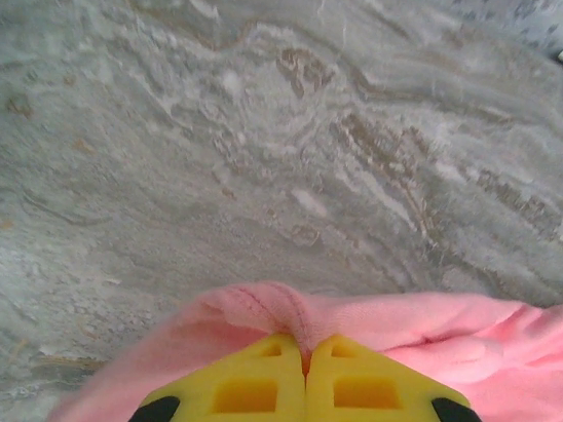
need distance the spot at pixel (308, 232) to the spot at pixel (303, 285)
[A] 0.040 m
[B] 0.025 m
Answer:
A
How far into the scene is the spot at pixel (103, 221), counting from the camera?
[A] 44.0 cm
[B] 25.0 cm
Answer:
B
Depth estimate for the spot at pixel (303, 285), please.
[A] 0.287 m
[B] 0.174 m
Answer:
A
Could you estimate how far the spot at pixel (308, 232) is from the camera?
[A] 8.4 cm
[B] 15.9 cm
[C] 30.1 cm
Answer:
C
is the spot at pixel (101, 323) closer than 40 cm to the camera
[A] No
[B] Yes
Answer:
B
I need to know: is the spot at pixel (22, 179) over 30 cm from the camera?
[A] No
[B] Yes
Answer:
A
